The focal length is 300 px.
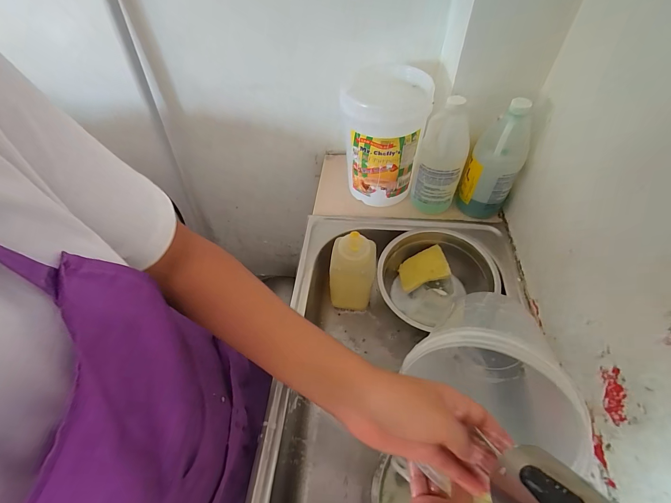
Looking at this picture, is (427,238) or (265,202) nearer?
(427,238)

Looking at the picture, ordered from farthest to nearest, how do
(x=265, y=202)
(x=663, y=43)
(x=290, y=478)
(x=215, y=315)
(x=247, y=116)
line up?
(x=265, y=202) → (x=247, y=116) → (x=290, y=478) → (x=663, y=43) → (x=215, y=315)

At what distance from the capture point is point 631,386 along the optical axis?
30.6 cm

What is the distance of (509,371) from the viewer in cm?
45.8

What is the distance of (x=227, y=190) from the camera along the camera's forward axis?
3.036 ft

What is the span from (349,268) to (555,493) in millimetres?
374

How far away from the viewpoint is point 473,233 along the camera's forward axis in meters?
0.60

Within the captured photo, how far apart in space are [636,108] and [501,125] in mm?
160

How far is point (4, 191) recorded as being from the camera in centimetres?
16.4

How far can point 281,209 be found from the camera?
0.97 m

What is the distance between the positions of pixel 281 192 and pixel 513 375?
2.375 ft

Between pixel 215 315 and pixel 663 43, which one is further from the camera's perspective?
pixel 663 43

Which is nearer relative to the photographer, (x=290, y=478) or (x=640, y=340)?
(x=640, y=340)

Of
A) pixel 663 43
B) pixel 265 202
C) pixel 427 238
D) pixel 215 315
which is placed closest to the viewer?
pixel 215 315

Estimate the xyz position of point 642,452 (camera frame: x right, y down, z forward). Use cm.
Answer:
(29.6, 19.3, 29.2)

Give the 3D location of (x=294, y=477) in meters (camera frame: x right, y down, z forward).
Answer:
(-0.061, 0.341, 0.462)

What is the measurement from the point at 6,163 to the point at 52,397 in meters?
0.14

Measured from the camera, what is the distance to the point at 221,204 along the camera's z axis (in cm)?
97.2

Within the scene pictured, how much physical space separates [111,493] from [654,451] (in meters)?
0.44

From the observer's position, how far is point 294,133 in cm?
75.0

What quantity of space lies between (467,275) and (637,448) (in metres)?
0.36

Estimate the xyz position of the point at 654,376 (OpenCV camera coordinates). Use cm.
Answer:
(29.6, 11.6, 28.2)

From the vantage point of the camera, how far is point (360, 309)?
2.057 feet
